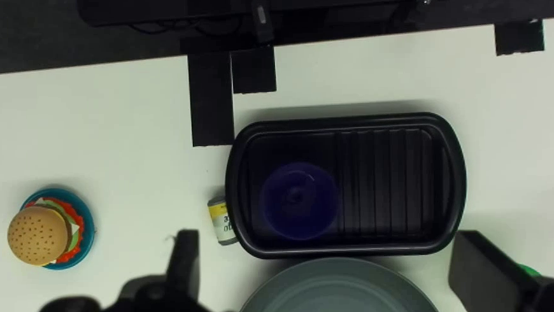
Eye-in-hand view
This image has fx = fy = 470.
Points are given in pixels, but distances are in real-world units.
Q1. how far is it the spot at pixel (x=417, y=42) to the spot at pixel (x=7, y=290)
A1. 58.1 centimeters.

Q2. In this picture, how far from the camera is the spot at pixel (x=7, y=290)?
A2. 56.4 centimeters.

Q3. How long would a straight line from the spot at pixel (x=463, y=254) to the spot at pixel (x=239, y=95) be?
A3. 42.5 centimeters.

